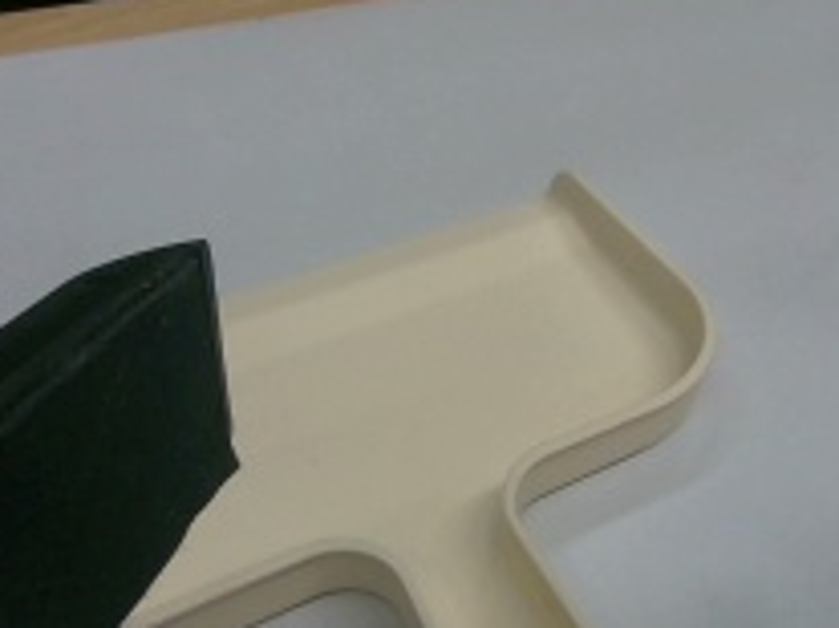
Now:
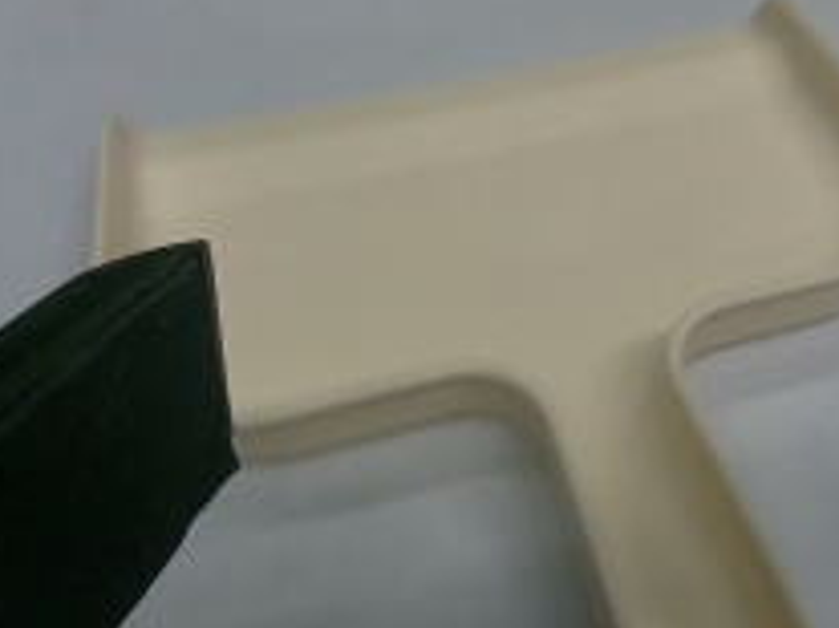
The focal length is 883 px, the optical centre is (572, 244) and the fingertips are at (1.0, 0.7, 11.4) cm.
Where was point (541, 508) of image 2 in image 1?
out of view
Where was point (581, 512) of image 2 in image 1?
out of view
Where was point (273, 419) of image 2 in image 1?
out of view
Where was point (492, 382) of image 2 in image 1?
[350, 555]
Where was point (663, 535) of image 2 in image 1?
out of view
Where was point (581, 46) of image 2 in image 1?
[396, 233]
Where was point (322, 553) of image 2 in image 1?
out of view
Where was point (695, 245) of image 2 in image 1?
[518, 400]
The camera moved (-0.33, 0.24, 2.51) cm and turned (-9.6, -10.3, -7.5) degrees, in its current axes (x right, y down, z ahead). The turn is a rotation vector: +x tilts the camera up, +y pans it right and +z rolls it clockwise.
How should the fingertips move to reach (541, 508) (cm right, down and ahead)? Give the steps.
In image 1: out of view, so can't triangulate
Depth ~ 15.9 cm
Right of the camera = (x - centre x) * depth / focal length = (541 - 572) * 15.9 / 883 = -0.6 cm
Down from the camera = (y - centre y) * depth / focal length = (508 - 244) * 15.9 / 883 = 4.8 cm
Offset = (right, down, depth) - fingertips = (-0.6, 4.8, 15.9) - (1.0, 0.7, 11.4) = (-1.6, 4.1, 4.5) cm
Between the fingers? no
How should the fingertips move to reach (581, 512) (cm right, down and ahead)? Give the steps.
In image 1: out of view, so can't triangulate
Depth ~ 14.4 cm
Right of the camera = (x - centre x) * depth / focal length = (581 - 572) * 14.4 / 883 = 0.1 cm
Down from the camera = (y - centre y) * depth / focal length = (512 - 244) * 14.4 / 883 = 4.4 cm
Offset = (right, down, depth) - fingertips = (0.1, 4.4, 14.4) - (1.0, 0.7, 11.4) = (-0.9, 3.7, 3.0) cm
Between the fingers? no
